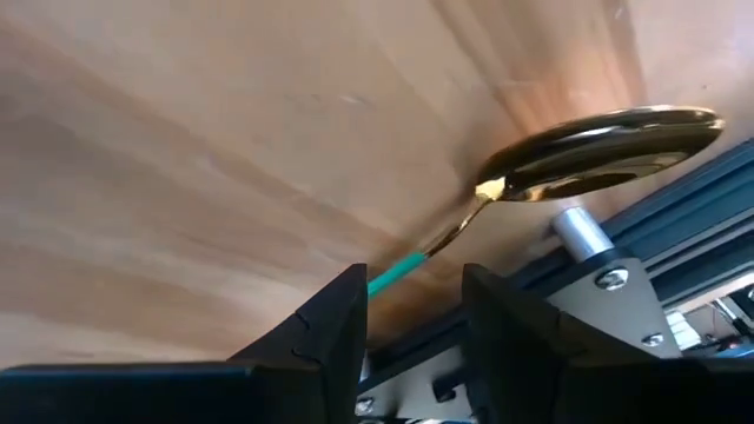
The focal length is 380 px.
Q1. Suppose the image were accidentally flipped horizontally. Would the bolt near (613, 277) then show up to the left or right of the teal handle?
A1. Left.

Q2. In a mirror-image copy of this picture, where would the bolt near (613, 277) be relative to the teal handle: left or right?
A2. Left.

